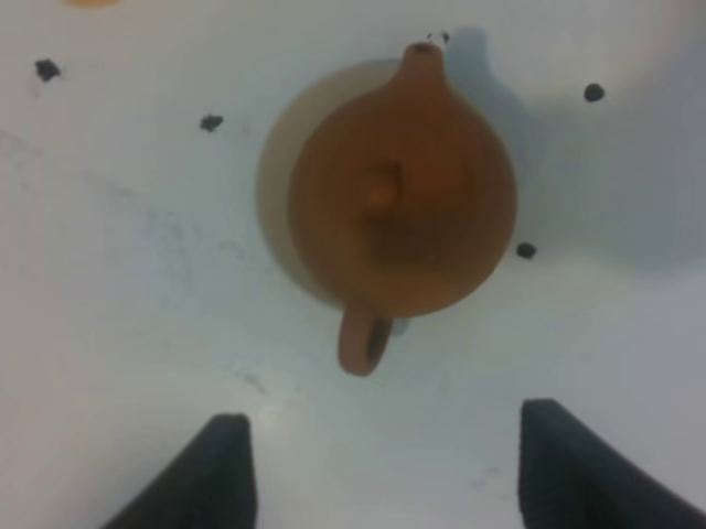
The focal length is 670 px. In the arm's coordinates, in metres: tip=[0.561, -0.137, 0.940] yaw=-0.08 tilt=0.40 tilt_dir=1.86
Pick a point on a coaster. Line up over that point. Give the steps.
Coaster: at (277, 187)
Going straight down, the gripper lands at: (408, 321)
Offset right in the image ≈ -0.060 m
Offset up in the image ≈ 0.060 m
Image right, in the arm's axes = (cos(yaw), sin(yaw)) = (cos(-0.08), sin(-0.08)) = (0.997, -0.080)
Image up, in the arm's axes = (-sin(yaw), cos(yaw)) = (0.080, 0.997)
Move = offset right × image right + offset up × image up = -0.060 × (0.997, -0.080) + 0.060 × (0.080, 0.997) = (-0.055, 0.065) m
Goal = tip + move = (0.561, -0.137) + (-0.055, 0.065) = (0.506, -0.072) m
Distance to move = √((-0.055)² + 0.065²) = 0.085 m
Lined up to begin with (within 0.02 m)? 0.085 ≥ 0.02, so no
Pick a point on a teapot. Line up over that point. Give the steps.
Teapot: at (403, 203)
Going straight down, the gripper lands at: (408, 321)
Offset right in the image ≈ 0.000 m
Offset up in the image ≈ 0.048 m
Image right, in the arm's axes = (cos(yaw), sin(yaw)) = (cos(-0.08), sin(-0.08)) = (0.997, -0.080)
Image up, in the arm's axes = (-sin(yaw), cos(yaw)) = (0.080, 0.997)
Move = offset right × image right + offset up × image up = 0.000 × (0.997, -0.080) + 0.048 × (0.080, 0.997) = (0.004, 0.048) m
Goal = tip + move = (0.561, -0.137) + (0.004, 0.048) = (0.565, -0.089) m
Distance to move = √(0.004² + 0.048²) = 0.048 m
Lined up to begin with (within 0.02 m)? 0.048 ≥ 0.02, so no
